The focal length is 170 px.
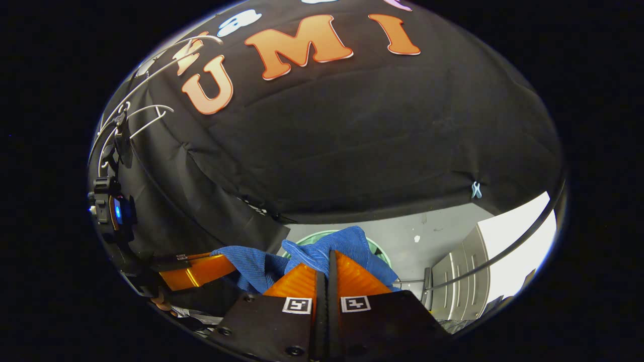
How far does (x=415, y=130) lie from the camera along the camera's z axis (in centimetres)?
59.5

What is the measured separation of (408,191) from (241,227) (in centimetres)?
111.3

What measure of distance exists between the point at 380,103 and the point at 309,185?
0.608 m

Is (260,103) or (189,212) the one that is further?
(189,212)

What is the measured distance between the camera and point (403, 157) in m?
0.707

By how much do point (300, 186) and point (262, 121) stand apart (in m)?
0.458

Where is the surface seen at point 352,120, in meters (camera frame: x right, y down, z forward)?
(0.120, -0.296, 0.607)

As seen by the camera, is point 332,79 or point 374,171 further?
point 374,171

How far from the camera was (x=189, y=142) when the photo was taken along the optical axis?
629 millimetres

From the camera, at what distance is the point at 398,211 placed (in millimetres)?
1011

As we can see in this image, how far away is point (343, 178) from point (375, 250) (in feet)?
1.494

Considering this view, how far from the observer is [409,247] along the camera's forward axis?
0.872 meters

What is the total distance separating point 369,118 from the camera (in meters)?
0.590

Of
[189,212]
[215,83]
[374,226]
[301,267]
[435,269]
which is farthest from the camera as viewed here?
[374,226]

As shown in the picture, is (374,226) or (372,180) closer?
(372,180)

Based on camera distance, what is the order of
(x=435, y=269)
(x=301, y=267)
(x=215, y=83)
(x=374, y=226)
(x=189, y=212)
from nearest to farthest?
(x=301, y=267), (x=215, y=83), (x=435, y=269), (x=189, y=212), (x=374, y=226)

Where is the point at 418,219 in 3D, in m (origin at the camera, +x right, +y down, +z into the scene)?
(0.677, 0.281, 0.988)

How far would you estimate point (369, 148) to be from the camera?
0.698 m

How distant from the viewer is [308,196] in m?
0.983

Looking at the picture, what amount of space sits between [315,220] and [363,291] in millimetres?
1121

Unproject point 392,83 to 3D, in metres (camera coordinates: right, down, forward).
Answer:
(0.265, -0.443, 0.465)

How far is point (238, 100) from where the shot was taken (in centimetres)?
55.4

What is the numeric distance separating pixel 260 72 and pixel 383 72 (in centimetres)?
47.9
